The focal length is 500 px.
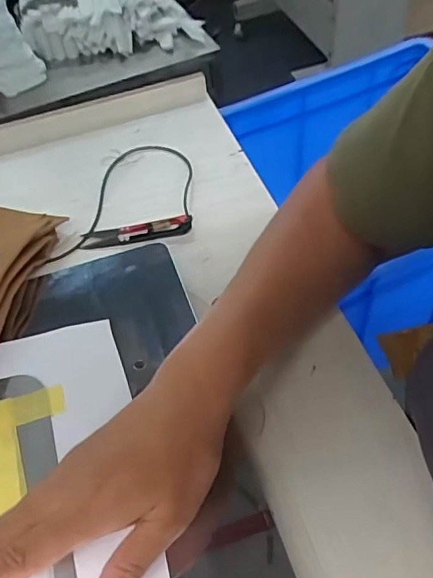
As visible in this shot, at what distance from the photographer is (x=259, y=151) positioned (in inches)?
29.69

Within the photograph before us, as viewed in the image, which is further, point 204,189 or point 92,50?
point 92,50

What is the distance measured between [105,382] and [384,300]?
0.324 meters

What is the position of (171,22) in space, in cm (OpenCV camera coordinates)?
(-13.1, -71.7, 161.2)

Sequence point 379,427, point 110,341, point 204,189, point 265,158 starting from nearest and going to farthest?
point 379,427
point 110,341
point 204,189
point 265,158

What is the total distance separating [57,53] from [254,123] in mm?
1151

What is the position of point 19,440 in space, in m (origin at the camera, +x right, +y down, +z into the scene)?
(-0.134, 0.105, 0.321)

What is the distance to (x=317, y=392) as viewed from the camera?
13.90 inches

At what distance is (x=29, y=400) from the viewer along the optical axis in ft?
1.133

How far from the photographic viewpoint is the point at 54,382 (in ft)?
1.165

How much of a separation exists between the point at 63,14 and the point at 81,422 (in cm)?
156.0

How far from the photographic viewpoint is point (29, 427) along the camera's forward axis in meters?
0.329

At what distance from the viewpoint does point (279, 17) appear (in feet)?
8.868

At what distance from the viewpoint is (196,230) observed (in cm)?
48.9

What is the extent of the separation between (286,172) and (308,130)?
6.3 centimetres

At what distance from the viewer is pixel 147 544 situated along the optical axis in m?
0.235

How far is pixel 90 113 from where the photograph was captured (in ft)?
2.078

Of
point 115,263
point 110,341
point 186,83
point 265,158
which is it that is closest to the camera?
point 110,341

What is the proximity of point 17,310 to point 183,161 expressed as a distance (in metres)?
0.251

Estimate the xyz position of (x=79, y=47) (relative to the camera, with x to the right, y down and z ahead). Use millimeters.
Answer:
(-405, -670, 1650)

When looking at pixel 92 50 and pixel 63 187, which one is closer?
pixel 63 187

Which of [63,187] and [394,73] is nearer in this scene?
[63,187]

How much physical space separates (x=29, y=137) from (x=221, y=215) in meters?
0.271
